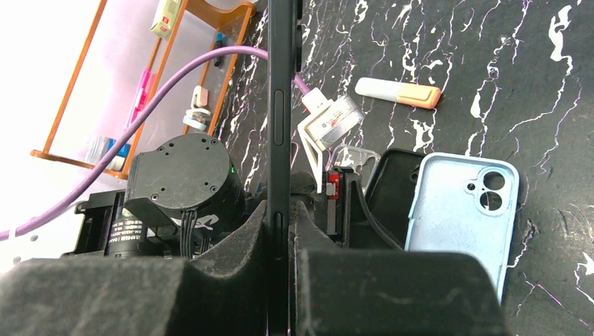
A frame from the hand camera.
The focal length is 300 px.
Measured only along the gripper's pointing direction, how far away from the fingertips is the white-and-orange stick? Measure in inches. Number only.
8.2

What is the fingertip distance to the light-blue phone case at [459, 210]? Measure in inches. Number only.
7.6

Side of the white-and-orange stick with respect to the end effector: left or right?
right

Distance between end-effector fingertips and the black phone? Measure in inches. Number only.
2.7

